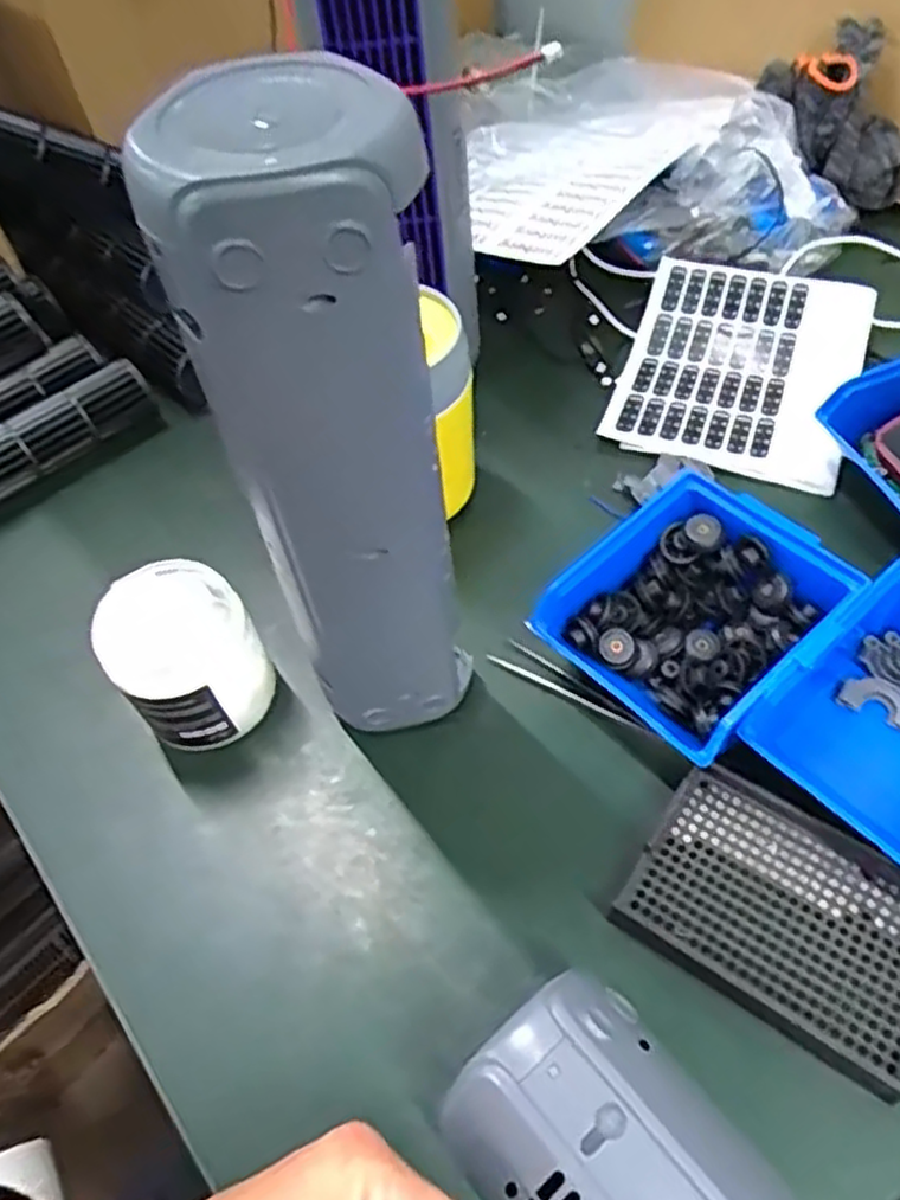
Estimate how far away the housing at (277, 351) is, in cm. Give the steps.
Opposite edges: (226, 61), (444, 719)
Actual size ≈ 29.7 cm
Size in the image = √((444 - 226)² + (719 - 61)²) = 693 px
Focal length ≈ 860 px
Depth = focal length · actual size / size in the image = 860 · 29.7 / 693 = 36.9 cm
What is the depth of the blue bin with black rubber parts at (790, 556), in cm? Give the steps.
Opposite edges: (773, 509), (611, 695)
Actual size ≈ 13.2 cm
Size in the image = √((773 - 611)² + (695 - 509)²) = 247 px
Depth = focal length · actual size / size in the image = 860 · 13.2 / 247 = 46.0 cm
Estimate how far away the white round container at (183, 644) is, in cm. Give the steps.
Opposite edges: (138, 569), (227, 746)
Actual size ≈ 10.6 cm
Size in the image = √((227 - 138)² + (746 - 569)²) = 198 px
Depth = focal length · actual size / size in the image = 860 · 10.6 / 198 = 46.0 cm
